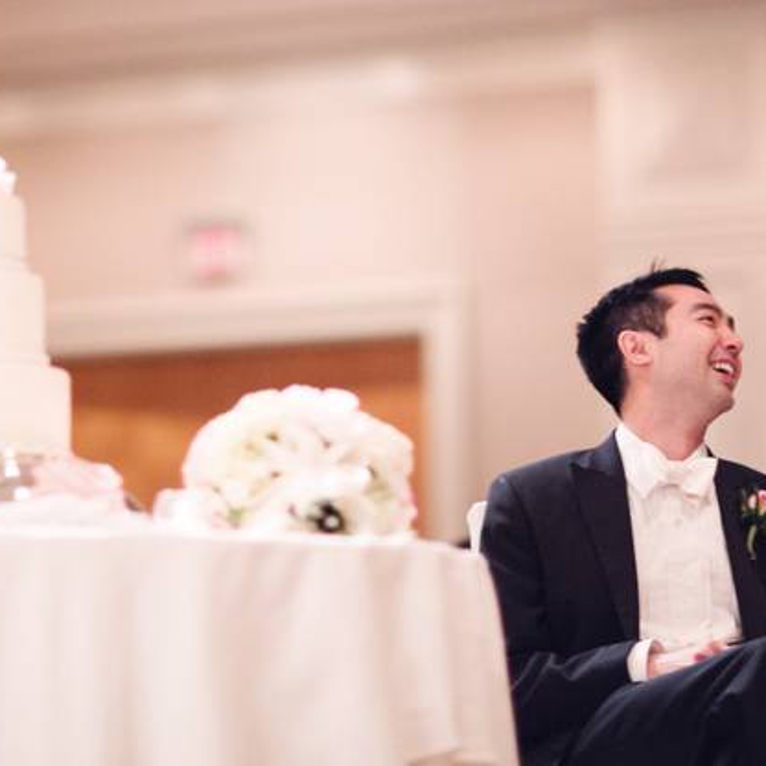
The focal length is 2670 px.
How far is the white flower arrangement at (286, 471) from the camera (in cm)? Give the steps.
Endpoints: (153, 507), (417, 517)
Physical size: about 41.2 cm
Size in the image = sqrt((417 - 153)^2 + (517 - 507)^2) = 264 px
Depth = focal length * physical size / size in the image = 2670 * 41.2 / 264 = 416.7 cm
